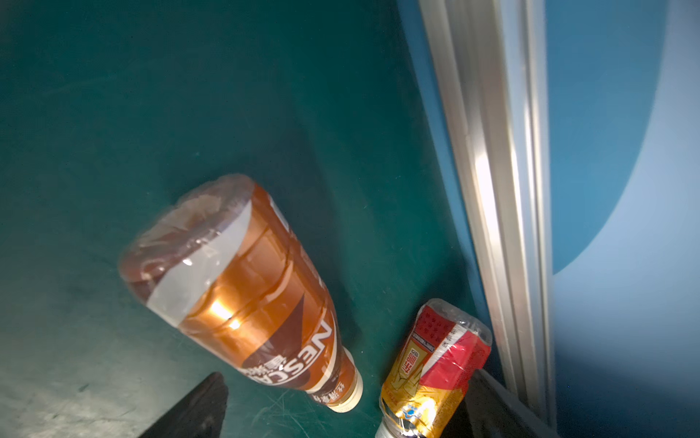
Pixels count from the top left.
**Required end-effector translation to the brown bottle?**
Left by 4.0cm, then up by 4.3cm, then forward by 0.6cm

